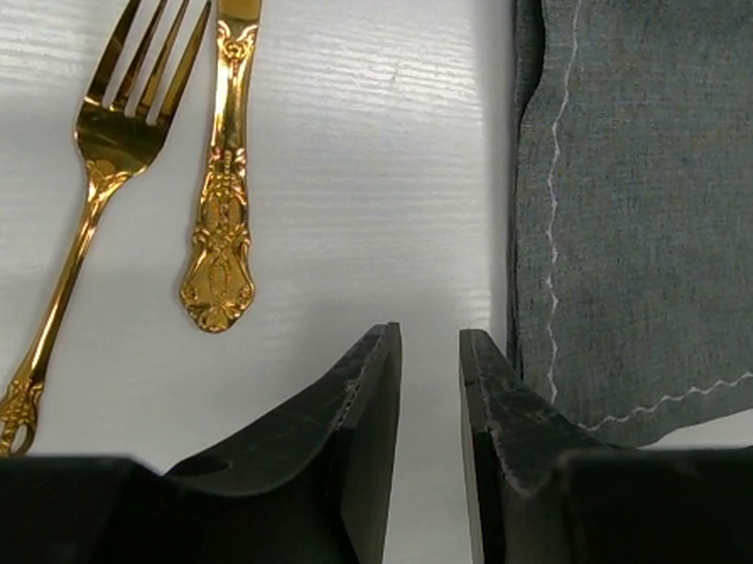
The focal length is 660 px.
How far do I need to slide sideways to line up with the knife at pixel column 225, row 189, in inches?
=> 3.0 in left.
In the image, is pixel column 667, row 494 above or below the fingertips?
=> Below.
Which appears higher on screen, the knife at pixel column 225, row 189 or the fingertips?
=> The knife at pixel column 225, row 189.
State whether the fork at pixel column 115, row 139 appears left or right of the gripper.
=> Left.
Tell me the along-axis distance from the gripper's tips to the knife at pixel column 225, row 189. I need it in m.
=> About 0.090 m.
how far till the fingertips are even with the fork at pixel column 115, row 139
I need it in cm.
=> About 8.8 cm.
